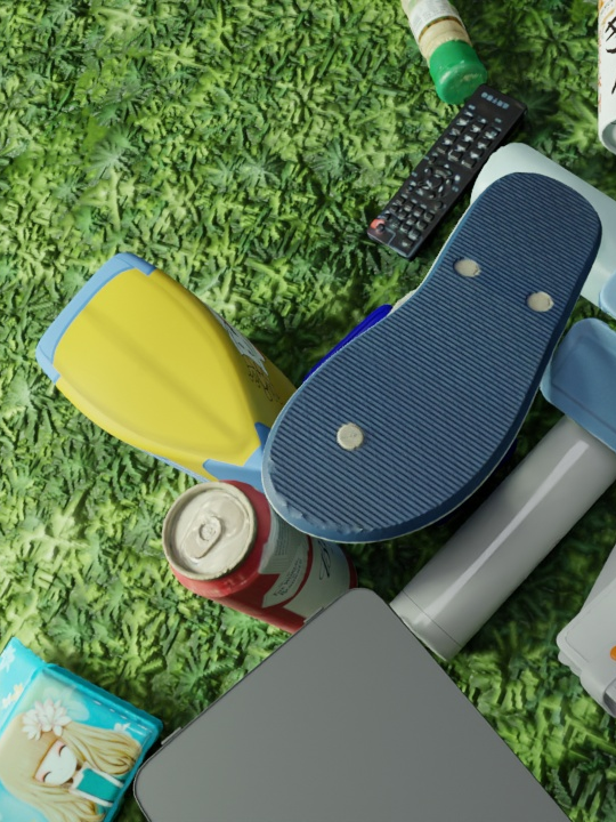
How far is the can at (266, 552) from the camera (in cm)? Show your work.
Edge pixels: (174, 502), (324, 607)
Real span: about 11.2 cm
Apparent span = sqrt((324 - 174)^2 + (607 - 502)^2) = 183 px
Focal length: about 1050 px
Distance = focal length * real span / apparent span = 1050 * 11.2 / 183 = 64.3 cm
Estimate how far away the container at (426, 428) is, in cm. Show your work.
Edge pixels: (306, 533), (531, 309)
Real span: about 21.1 cm
Apparent span = sqrt((531 - 306)^2 + (533 - 309)^2) = 317 px
Distance = focal length * real span / apparent span = 1050 * 21.1 / 317 = 69.9 cm
